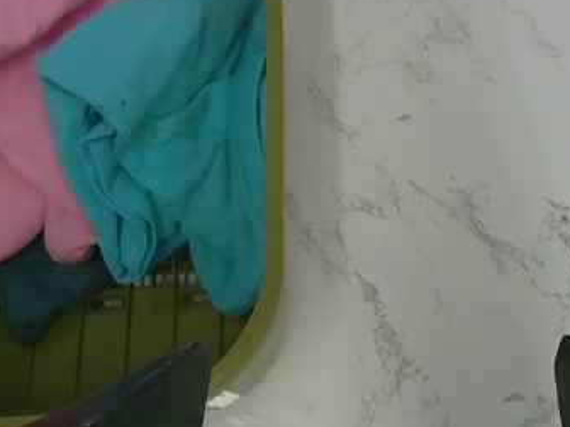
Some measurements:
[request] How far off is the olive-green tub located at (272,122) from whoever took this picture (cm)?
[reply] 34.2
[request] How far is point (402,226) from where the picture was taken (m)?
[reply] 0.490
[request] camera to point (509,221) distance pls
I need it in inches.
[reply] 18.9
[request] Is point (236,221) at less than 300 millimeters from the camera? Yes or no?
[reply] no
